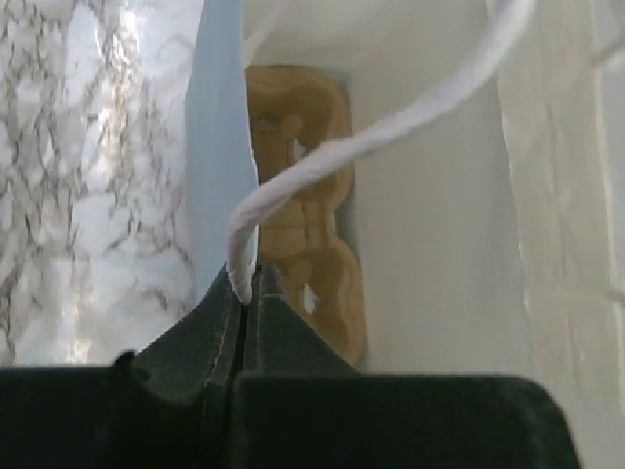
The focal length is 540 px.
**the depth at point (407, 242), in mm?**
About 330 mm

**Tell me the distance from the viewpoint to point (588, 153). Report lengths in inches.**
About 7.9 in

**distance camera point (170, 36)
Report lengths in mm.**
About 392 mm

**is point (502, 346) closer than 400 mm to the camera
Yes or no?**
Yes

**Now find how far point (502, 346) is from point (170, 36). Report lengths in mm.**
About 309 mm

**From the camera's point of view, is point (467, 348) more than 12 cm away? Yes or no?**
Yes

